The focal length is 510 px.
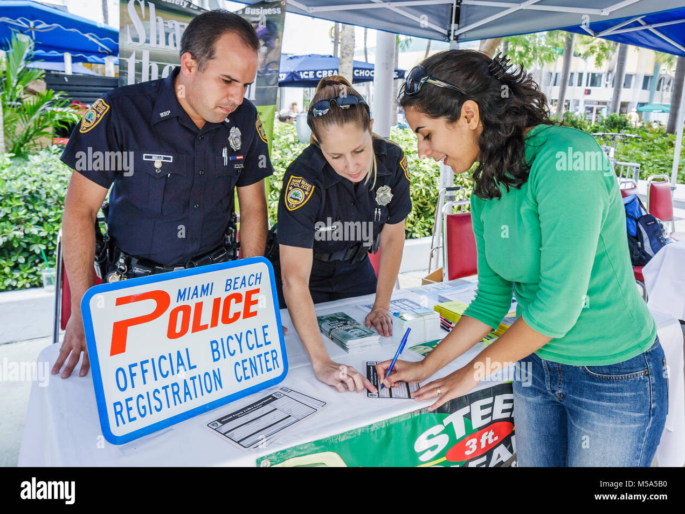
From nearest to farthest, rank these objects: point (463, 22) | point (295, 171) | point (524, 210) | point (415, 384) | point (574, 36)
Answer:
point (524, 210) → point (415, 384) → point (295, 171) → point (463, 22) → point (574, 36)

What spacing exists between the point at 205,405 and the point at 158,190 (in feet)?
2.73

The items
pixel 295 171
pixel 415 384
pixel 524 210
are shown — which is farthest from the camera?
pixel 295 171

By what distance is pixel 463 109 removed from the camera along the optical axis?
1072mm

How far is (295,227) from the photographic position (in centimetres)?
163

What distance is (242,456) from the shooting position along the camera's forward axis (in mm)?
1046

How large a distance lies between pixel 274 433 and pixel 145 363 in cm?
32

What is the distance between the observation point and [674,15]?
4966mm

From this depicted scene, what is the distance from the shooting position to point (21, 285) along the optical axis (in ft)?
11.4

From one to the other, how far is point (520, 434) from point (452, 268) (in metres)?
1.58

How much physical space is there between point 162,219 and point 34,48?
759cm

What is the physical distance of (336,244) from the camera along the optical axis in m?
1.90

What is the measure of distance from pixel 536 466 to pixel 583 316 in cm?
44

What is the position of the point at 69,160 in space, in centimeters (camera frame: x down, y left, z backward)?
(-30, 85, -160)

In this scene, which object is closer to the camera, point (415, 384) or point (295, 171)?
point (415, 384)

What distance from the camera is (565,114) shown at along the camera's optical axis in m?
14.2

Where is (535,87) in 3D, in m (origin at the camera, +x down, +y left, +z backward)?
(-0.37, -0.42, -1.12)

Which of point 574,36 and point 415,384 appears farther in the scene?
point 574,36

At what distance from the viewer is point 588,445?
1.13m

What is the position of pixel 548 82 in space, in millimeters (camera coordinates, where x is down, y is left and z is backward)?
(-12801, -15090, -37718)

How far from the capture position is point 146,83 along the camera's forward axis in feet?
5.85

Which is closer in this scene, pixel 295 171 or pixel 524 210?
pixel 524 210

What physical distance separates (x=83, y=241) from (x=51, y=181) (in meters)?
2.45
